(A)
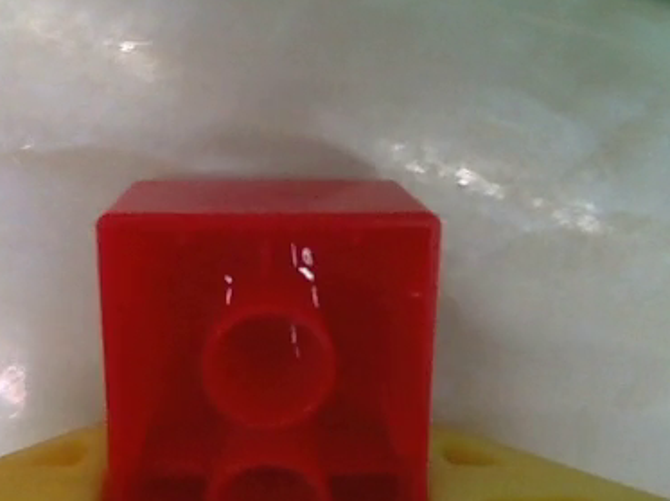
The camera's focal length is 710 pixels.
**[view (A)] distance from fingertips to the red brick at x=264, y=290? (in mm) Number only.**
35

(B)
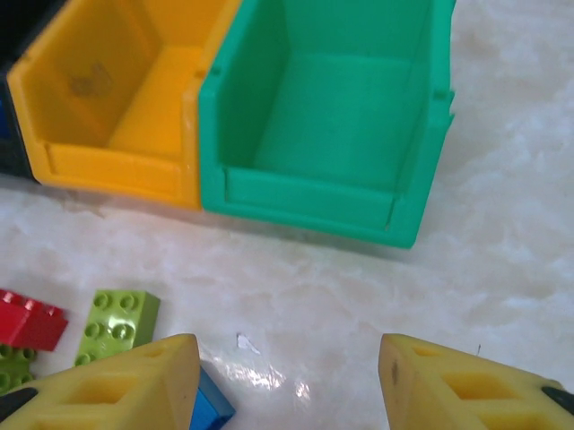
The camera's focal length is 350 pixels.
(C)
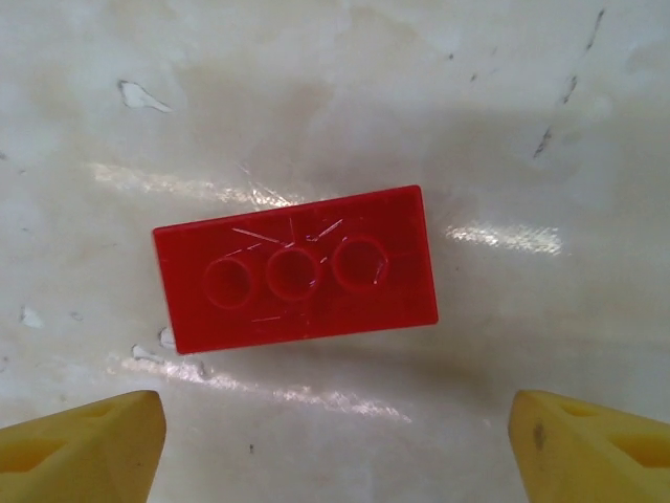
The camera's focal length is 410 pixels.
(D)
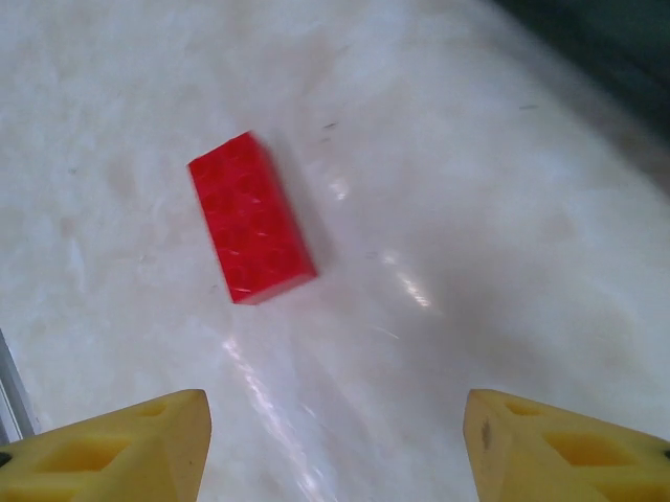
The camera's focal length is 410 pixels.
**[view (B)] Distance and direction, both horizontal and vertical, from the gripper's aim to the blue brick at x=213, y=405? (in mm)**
left 34, down 75

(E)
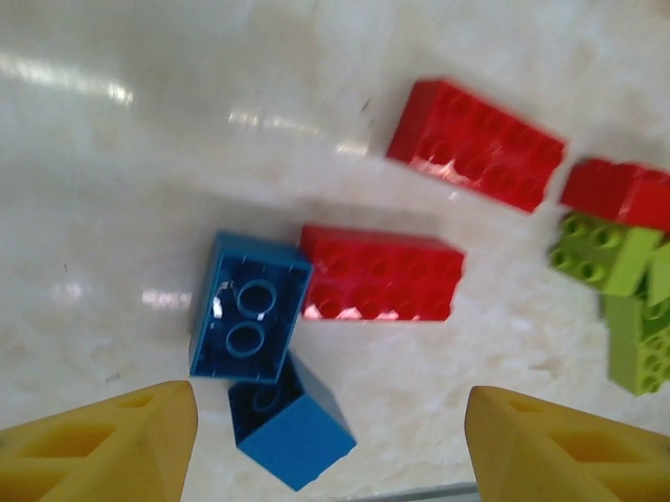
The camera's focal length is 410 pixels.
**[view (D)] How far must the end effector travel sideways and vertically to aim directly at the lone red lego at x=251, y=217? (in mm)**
left 32, up 17

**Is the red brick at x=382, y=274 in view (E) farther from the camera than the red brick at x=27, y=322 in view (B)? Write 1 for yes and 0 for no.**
0

